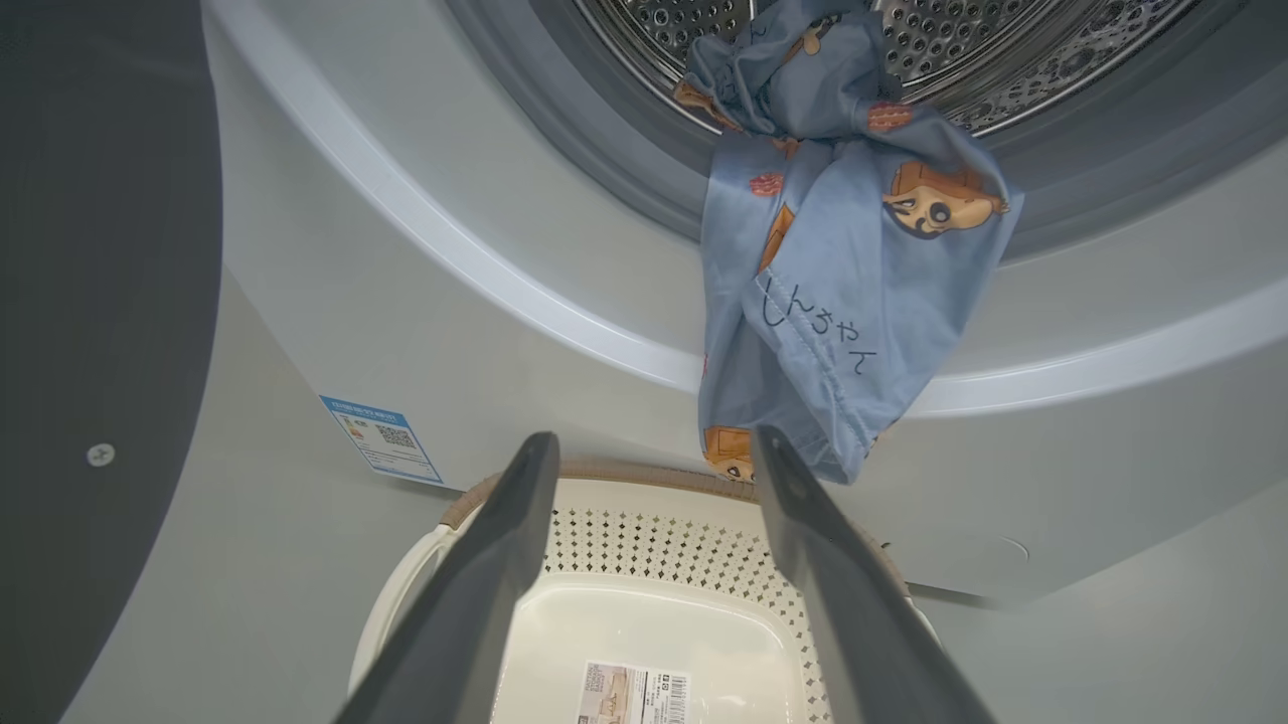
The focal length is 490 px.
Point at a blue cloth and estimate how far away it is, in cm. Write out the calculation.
Pixel: (834, 292)
Endpoints: (700, 250), (1013, 227)
Size in the image = sqrt((1013 - 700)^2 + (250 - 227)^2) = 314 px
True size: about 12.7 cm
Distance = focal length * true size / size in the image = 490 * 12.7 / 314 = 19.8 cm
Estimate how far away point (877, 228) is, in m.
0.203
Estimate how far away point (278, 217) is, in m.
0.239
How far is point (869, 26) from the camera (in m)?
0.244
